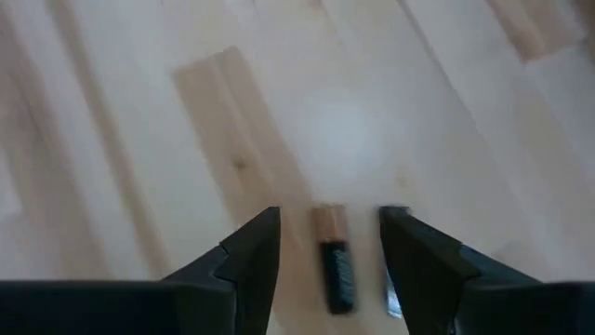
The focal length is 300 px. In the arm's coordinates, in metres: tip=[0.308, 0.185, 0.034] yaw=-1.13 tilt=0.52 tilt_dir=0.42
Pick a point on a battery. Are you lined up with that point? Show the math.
Battery: pixel (335, 265)
Where the gripper would land: (322, 219)
Error right in the image ≈ 0.005 m
Error up in the image ≈ -0.020 m
Image right, in the arm's axes = (cos(yaw), sin(yaw)) = (cos(-1.13), sin(-1.13)) = (0.427, -0.904)
Image up, in the arm's axes = (-sin(yaw), cos(yaw)) = (0.904, 0.427)
Move = error right × image right + error up × image up = 0.005 × (0.427, -0.904) + (-0.020) × (0.904, 0.427) = (-0.016, -0.013) m
New position = tip + move = (0.308, 0.185) + (-0.016, -0.013) = (0.292, 0.172) m
Distance to move = √((-0.016)² + (-0.013)²) = 0.021 m
Lined up (within 0.02 m)? 0.021 ≥ 0.02, so no
